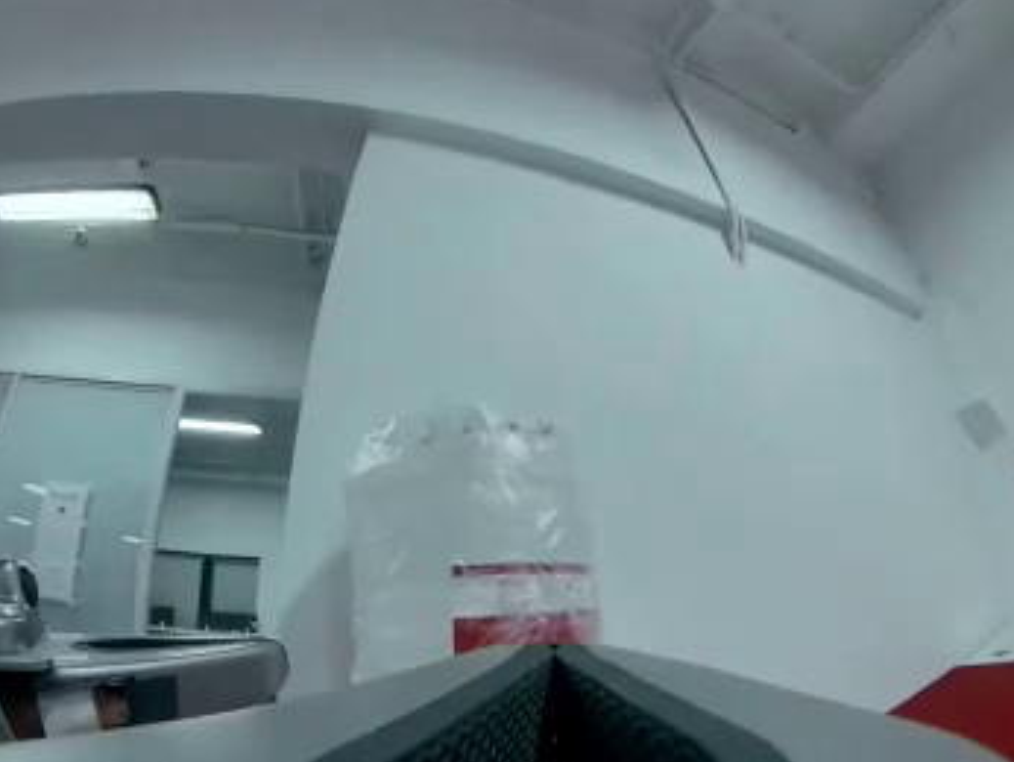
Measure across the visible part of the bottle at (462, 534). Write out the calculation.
True size ≈ 22.3 cm
Endpoints: (350, 552), (581, 515)
Size in the image = √((581 − 350)² + (552 − 515)²) = 234 px
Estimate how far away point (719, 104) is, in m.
1.48
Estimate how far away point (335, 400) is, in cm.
61.7
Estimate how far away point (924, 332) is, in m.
1.57
